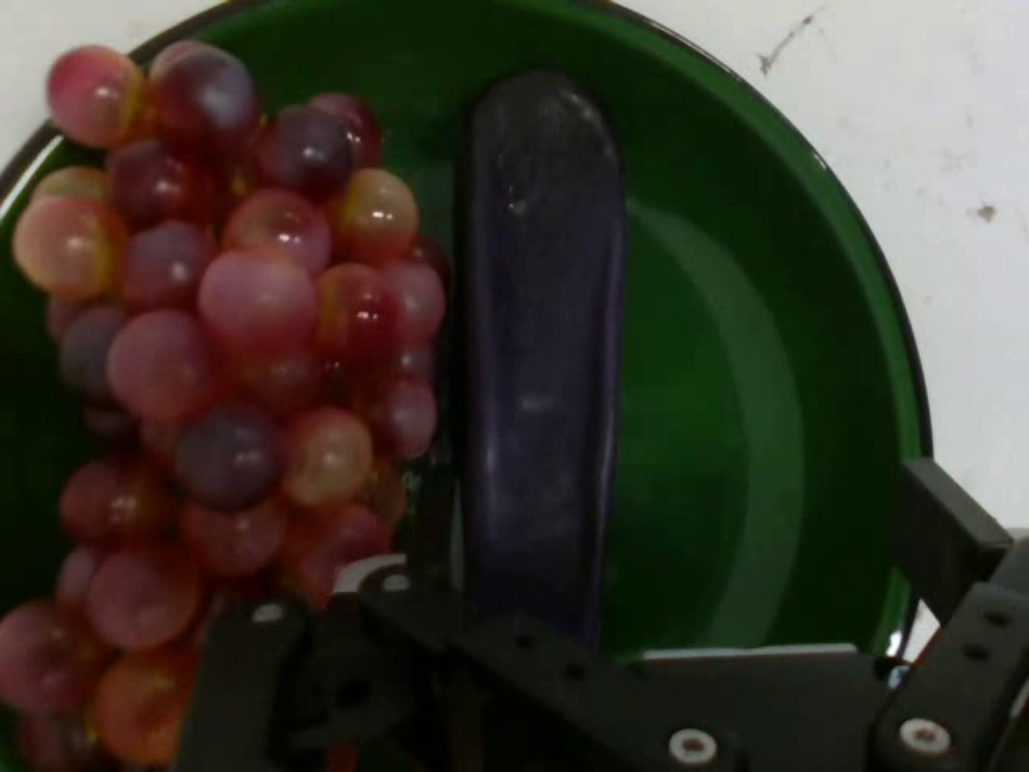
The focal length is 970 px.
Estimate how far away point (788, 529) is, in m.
0.237
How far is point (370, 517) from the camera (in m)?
0.193
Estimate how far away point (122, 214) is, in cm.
19.2
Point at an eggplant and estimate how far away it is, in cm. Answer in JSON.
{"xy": [539, 369], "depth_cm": 20.7}
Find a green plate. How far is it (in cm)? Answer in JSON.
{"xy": [756, 402], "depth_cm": 24.1}
